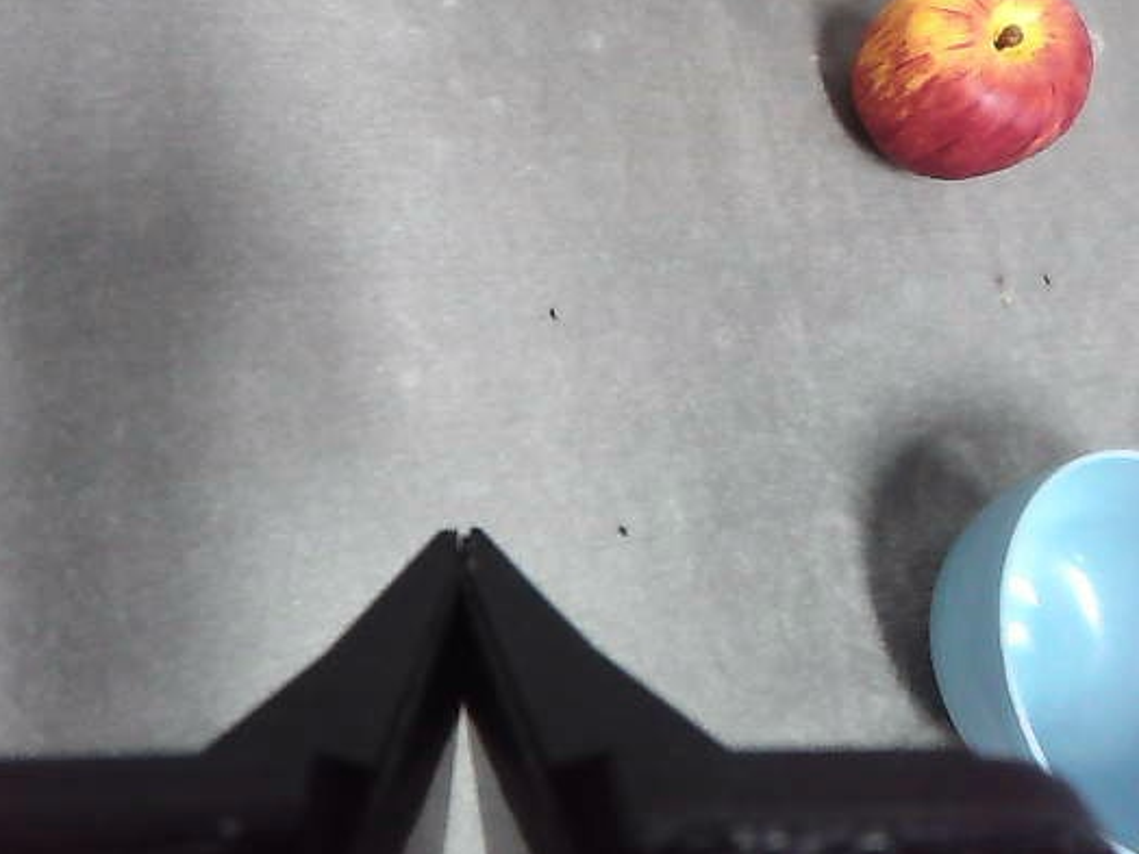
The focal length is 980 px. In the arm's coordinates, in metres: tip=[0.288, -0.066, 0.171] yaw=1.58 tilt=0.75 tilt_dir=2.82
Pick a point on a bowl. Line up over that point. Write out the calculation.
Bowl: at (1053, 631)
Where the gripper would land: (292, 661)
Gap right in the picture ~ 0.259 m
Gap up in the picture ~ 0.013 m
Picture right, in the arm's axes = (cos(yaw), sin(yaw)) = (cos(1.58), sin(1.58)) = (-0.009, 1.000)
Picture up, in the arm's axes = (-sin(yaw), cos(yaw)) = (-1.000, -0.009)
Move = gap right * picture right + gap up * picture up = 0.259 * (-0.009, 1.000) + 0.013 * (-1.000, -0.009) = (-0.015, 0.259) m
Target = tip + move = (0.288, -0.066) + (-0.015, 0.259) = (0.273, 0.193) m
Length of the move = sqrt((-0.015)**2 + 0.259**2) = 0.259 m
Lined up to begin with (within 0.02 m)? 0.259 >= 0.02, so no
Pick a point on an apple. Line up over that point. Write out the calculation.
Apple: at (970, 66)
Where the gripper would land: (292, 661)
Gap right in the picture ~ 0.210 m
Gap up in the picture ~ 0.192 m
Picture right, in the arm's axes = (cos(yaw), sin(yaw)) = (cos(1.58), sin(1.58)) = (-0.009, 1.000)
Picture up, in the arm's axes = (-sin(yaw), cos(yaw)) = (-1.000, -0.009)
Move = gap right * picture right + gap up * picture up = 0.210 * (-0.009, 1.000) + 0.192 * (-1.000, -0.009) = (-0.194, 0.208) m
Target = tip + move = (0.288, -0.066) + (-0.194, 0.208) = (0.094, 0.142) m
Length of the move = sqrt((-0.194)**2 + 0.208**2) = 0.284 m
Lined up to begin with (within 0.02 m)? 0.284 >= 0.02, so no
